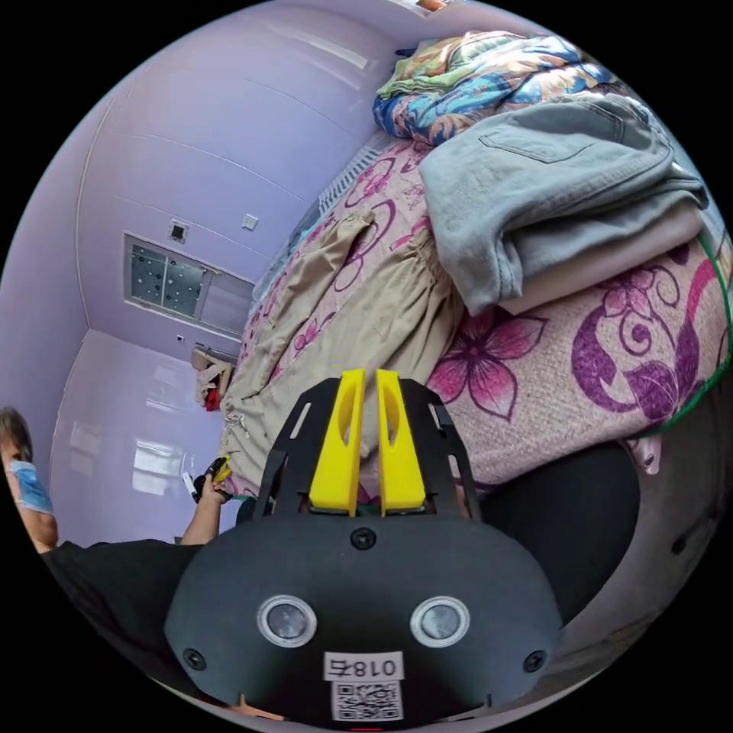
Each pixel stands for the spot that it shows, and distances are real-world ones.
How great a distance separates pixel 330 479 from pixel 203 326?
2354 mm

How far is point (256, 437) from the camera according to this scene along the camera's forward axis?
0.49 meters

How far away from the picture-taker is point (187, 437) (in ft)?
5.81

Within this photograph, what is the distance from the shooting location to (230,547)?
3.8 centimetres

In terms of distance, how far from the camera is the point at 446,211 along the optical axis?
0.450 ft

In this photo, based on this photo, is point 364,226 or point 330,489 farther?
point 364,226

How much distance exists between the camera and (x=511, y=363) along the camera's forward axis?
15.0 cm

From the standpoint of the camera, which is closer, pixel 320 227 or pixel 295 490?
pixel 295 490

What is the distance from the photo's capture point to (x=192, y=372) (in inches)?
82.71

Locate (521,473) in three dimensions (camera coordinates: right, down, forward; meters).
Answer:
(0.115, 0.074, 0.127)

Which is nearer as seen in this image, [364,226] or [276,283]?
[364,226]

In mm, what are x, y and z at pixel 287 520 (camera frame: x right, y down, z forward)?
(-21, 39, 47)

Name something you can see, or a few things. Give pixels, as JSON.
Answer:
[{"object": "pants", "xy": [382, 321]}]

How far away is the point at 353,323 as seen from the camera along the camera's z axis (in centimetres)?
32.4

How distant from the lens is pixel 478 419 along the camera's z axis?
0.528 feet

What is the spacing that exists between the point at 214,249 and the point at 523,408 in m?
1.81

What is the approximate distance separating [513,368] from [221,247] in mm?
1755

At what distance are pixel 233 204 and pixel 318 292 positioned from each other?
1.20m
